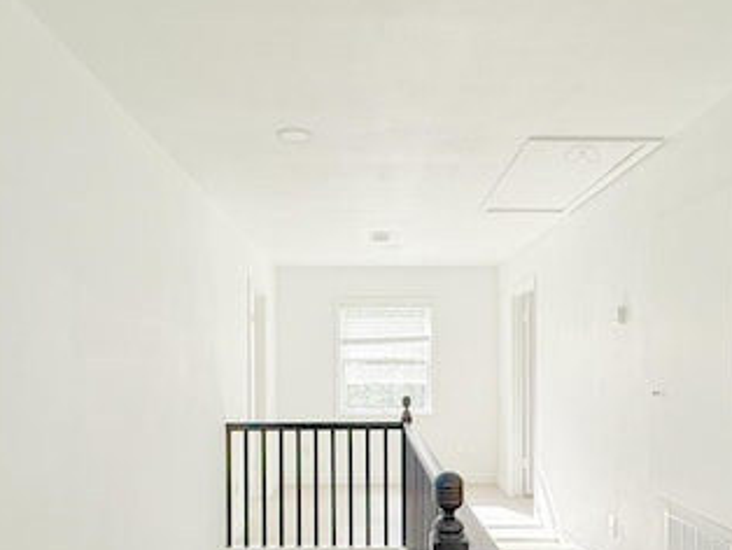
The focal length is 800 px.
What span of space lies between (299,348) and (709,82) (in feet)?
21.3

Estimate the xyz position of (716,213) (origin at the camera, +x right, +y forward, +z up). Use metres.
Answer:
(1.50, 3.46, 0.25)

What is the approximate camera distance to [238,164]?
4.58m

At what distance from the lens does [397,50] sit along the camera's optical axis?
290cm

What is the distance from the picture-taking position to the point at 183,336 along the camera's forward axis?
451 cm

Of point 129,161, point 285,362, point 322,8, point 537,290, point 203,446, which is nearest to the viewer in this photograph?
point 322,8

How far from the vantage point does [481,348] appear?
9311 mm

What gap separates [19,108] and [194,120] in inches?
49.6

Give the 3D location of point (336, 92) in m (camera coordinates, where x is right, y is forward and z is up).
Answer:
(-0.11, 3.33, 0.71)

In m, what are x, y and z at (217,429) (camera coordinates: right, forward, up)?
(-0.98, 5.29, -1.04)

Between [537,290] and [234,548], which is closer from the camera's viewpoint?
[234,548]

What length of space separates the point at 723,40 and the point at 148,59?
2.03 m

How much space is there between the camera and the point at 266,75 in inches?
124

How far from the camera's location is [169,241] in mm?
4317

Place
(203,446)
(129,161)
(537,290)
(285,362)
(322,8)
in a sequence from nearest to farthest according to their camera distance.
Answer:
(322,8) → (129,161) → (203,446) → (537,290) → (285,362)

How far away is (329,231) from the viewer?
6868mm

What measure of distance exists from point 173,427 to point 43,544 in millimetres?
1622

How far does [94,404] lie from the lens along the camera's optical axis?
3043 mm

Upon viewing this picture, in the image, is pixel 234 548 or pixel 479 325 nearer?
pixel 234 548

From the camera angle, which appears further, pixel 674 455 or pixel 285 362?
pixel 285 362

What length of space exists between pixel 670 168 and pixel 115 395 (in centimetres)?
291

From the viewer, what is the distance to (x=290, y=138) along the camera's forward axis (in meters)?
4.02

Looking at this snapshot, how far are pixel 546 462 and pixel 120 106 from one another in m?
4.86
